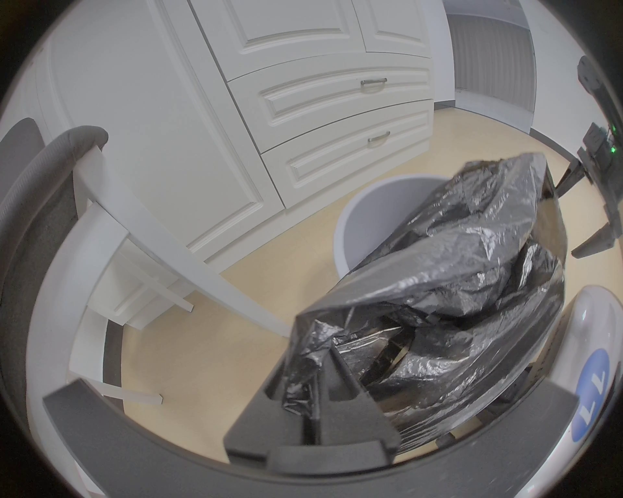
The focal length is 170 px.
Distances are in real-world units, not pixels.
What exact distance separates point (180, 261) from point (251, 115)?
35.0cm

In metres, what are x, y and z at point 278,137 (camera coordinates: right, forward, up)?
(-0.079, 0.360, 0.274)

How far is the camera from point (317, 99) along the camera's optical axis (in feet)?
1.099

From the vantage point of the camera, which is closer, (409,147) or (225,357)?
(225,357)

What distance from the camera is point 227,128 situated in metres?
0.294

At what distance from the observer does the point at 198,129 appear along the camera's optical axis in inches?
10.36

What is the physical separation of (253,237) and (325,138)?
363mm

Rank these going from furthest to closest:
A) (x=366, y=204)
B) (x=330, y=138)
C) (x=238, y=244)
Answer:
1. (x=238, y=244)
2. (x=330, y=138)
3. (x=366, y=204)

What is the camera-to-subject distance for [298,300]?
1.321ft

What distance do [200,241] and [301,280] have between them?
0.306 meters

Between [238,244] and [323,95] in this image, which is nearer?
[323,95]

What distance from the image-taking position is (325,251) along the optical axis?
1.554 ft

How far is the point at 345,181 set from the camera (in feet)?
1.818

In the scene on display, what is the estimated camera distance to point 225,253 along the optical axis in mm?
495

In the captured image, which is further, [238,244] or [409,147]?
[409,147]

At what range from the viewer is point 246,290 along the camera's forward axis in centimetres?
46.5

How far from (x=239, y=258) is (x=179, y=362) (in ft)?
1.274

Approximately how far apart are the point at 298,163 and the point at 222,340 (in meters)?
0.521

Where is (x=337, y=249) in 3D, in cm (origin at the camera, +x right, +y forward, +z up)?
(2.6, 16.4, 0.0)

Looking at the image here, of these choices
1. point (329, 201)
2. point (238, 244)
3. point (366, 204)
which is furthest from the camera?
point (329, 201)

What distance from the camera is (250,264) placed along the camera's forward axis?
51.8 cm

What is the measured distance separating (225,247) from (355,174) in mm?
502

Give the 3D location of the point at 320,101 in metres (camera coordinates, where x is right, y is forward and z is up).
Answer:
(0.025, 0.342, 0.376)
